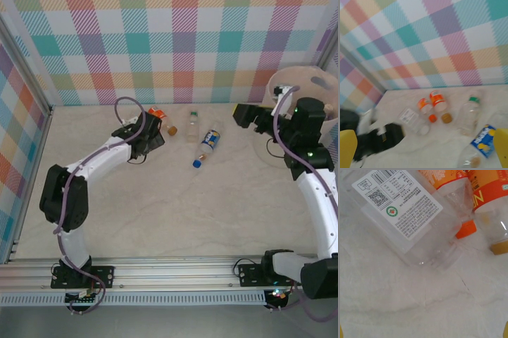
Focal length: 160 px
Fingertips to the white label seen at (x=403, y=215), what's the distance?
126mm
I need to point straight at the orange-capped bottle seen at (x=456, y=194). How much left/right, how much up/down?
45mm right; 68mm up
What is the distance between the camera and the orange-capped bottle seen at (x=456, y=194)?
208mm
